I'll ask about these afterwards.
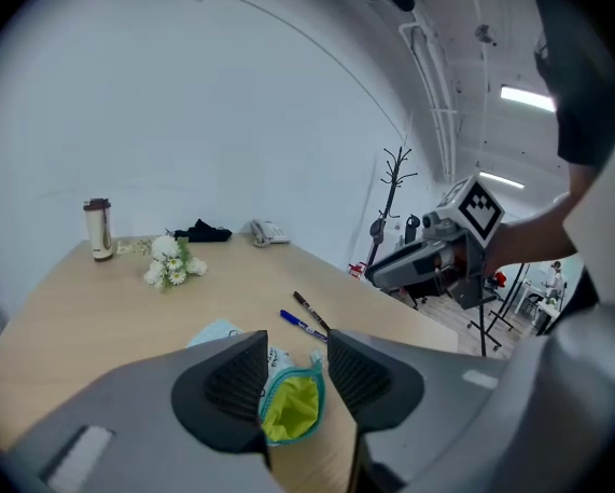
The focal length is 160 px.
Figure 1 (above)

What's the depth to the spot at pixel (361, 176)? 5.0 feet
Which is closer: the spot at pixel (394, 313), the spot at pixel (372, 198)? the spot at pixel (394, 313)
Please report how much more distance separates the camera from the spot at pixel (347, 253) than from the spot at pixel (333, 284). 4.1 feet
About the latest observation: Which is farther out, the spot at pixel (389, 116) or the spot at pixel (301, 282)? the spot at pixel (389, 116)
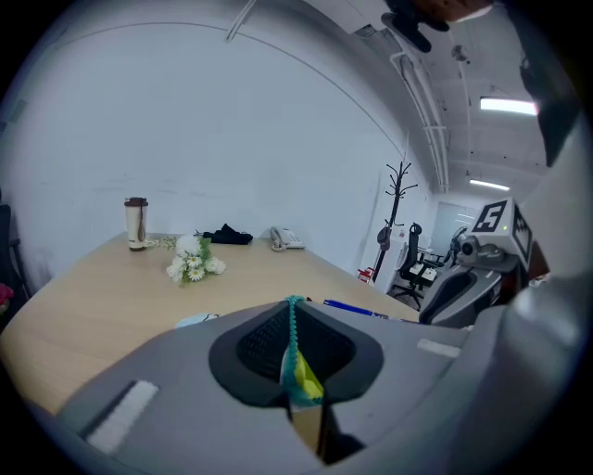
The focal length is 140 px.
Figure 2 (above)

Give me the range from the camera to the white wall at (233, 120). 2.0 feet
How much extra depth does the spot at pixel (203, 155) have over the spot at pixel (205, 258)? 0.8 feet
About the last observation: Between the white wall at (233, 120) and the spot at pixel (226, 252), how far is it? 2.4 feet
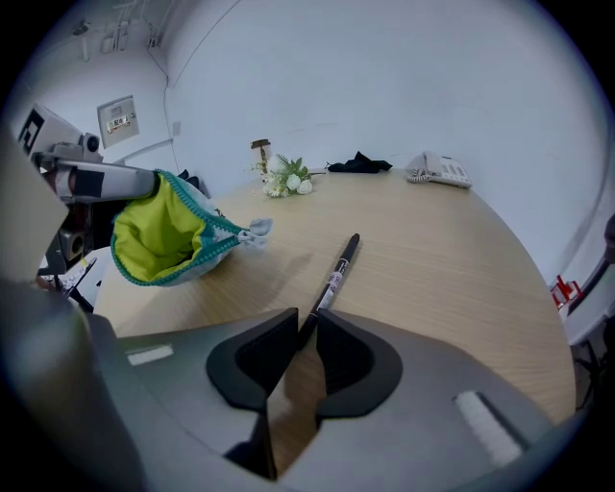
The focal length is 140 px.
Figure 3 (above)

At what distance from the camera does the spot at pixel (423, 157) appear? 1.4 feet
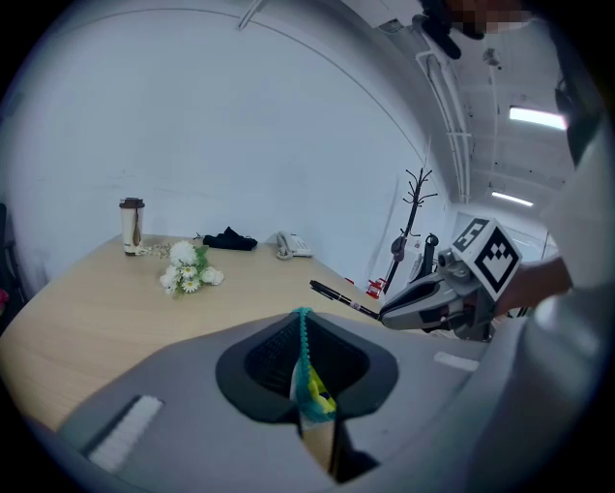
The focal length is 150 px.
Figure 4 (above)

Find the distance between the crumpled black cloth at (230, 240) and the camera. 2.2 feet
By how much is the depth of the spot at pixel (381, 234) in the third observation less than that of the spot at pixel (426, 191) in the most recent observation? 5.9 feet
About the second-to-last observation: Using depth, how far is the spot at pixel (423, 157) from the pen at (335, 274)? 2.1 feet
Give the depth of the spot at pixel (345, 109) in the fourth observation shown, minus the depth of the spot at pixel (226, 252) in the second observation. 0.9 feet
